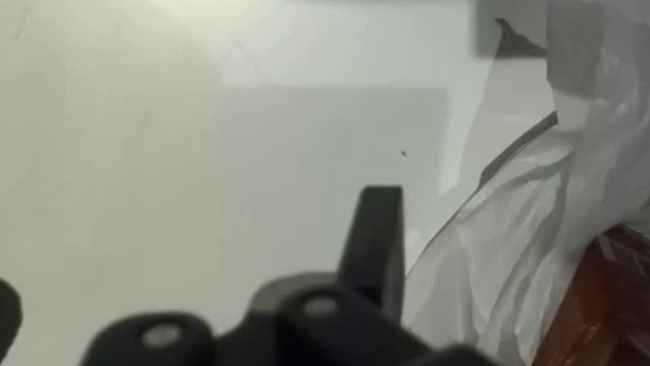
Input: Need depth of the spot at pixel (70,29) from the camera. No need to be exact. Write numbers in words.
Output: twenty-eight centimetres
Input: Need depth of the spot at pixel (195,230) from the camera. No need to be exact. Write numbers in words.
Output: thirty-one centimetres
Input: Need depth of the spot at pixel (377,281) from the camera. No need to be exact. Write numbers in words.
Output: thirteen centimetres
